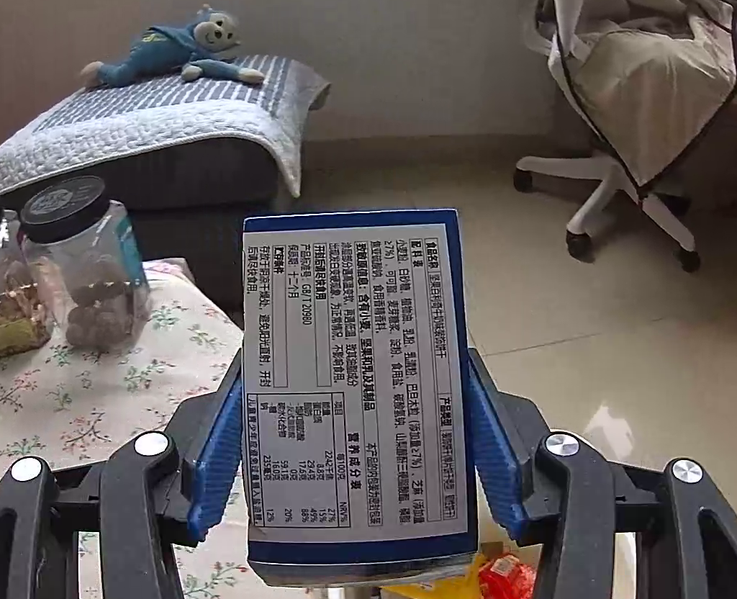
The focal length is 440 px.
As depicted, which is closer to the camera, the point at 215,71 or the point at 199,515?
the point at 199,515

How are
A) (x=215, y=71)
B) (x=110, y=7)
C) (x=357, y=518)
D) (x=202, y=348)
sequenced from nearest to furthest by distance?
(x=357, y=518) < (x=202, y=348) < (x=215, y=71) < (x=110, y=7)

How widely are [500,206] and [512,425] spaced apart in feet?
3.599

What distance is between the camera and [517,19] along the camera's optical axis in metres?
1.037

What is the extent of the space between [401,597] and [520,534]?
41.4 cm

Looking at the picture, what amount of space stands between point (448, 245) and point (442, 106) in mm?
1239

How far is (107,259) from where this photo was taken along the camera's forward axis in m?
0.355

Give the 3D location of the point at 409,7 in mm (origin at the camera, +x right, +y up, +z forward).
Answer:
(112, 768, 992)

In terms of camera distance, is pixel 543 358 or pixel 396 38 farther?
pixel 396 38

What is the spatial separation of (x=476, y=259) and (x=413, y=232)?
2.832 ft

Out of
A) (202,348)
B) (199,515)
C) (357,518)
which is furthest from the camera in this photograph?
(202,348)

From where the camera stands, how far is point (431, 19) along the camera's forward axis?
102.1 centimetres

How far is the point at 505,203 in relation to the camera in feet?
3.672

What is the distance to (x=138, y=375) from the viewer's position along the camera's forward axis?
1.237 feet

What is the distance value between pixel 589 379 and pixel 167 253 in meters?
0.752

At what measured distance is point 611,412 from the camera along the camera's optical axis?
644 mm

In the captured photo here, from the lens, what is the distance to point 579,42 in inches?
24.80

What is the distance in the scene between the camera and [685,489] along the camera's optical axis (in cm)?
6.3

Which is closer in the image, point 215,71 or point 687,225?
point 215,71

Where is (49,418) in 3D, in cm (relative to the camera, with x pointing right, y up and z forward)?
(-29.9, -12.2, 33.1)

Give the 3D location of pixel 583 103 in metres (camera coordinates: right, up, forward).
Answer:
(0.385, 0.337, 0.665)

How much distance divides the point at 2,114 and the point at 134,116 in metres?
0.895

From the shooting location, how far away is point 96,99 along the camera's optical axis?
2.269 ft
